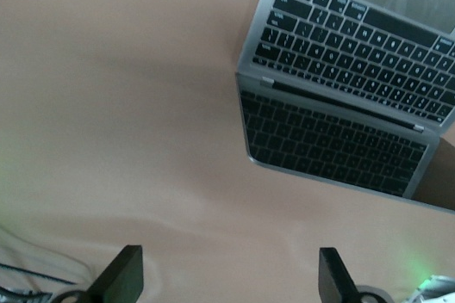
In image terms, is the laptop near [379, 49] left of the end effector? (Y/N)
N
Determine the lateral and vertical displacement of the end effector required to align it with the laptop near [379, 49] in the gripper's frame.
Right by 0.157 m, up by 0.136 m
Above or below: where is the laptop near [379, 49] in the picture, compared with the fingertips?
Above
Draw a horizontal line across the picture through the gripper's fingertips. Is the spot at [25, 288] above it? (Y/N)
N
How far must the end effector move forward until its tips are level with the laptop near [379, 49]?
Approx. 0.235 m
